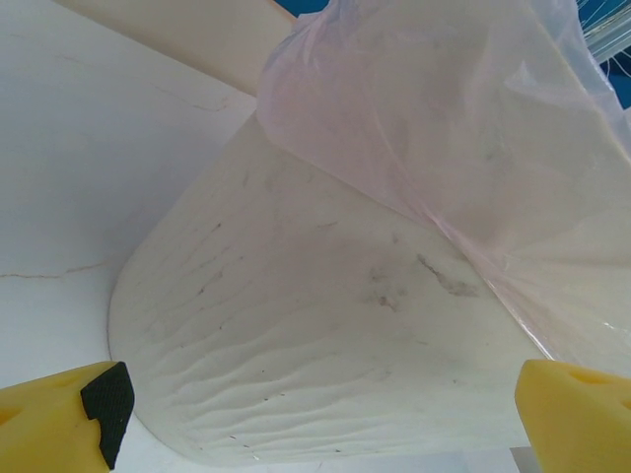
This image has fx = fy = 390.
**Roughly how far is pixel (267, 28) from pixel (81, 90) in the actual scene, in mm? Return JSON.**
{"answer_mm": 238}

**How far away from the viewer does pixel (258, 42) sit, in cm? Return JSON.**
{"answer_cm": 49.5}

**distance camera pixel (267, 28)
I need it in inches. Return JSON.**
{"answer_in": 18.9}

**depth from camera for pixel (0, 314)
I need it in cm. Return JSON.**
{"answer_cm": 23.4}

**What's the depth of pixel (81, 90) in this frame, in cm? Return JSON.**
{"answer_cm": 35.0}

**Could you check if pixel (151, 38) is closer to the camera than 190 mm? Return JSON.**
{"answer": false}

